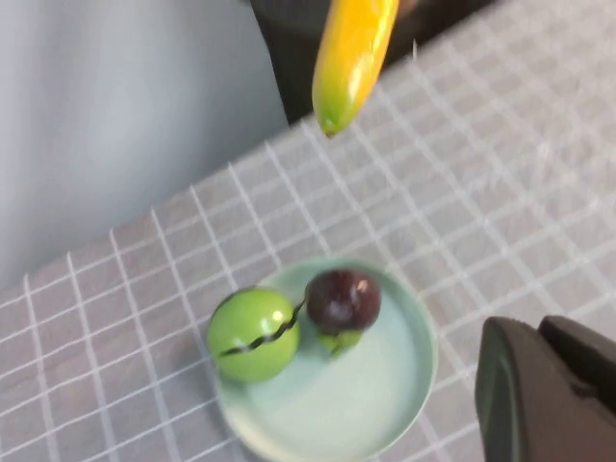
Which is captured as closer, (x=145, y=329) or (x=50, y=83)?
(x=145, y=329)

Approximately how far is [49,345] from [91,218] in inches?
11.98

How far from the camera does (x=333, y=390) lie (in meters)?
0.503

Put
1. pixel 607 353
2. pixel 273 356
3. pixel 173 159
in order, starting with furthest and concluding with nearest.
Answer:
pixel 173 159, pixel 273 356, pixel 607 353

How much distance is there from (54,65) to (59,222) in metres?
0.234

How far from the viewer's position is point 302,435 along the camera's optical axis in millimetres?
485

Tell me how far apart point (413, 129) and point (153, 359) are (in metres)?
0.385

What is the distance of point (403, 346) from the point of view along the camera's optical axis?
0.515 metres

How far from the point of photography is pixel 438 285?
553mm

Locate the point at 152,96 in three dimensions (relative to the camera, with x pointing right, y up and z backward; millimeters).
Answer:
(-204, 192, -787)

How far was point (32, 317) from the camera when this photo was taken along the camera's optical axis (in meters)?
0.613

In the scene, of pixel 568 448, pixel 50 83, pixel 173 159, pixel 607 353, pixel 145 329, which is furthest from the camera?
pixel 173 159

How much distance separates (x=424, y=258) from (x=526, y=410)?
1.654 ft

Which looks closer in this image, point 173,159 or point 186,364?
point 186,364

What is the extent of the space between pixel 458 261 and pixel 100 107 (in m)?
0.493

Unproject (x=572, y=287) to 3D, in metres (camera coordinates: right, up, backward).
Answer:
(0.242, -0.044, -0.530)

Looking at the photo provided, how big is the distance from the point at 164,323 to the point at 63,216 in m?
0.338

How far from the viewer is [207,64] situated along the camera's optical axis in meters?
0.802

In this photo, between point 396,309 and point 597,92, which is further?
point 597,92

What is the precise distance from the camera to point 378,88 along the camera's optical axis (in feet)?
2.407

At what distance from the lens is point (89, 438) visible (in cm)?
52.0

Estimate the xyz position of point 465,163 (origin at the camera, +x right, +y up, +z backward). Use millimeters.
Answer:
(176, 83, -637)

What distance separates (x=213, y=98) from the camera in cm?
84.1
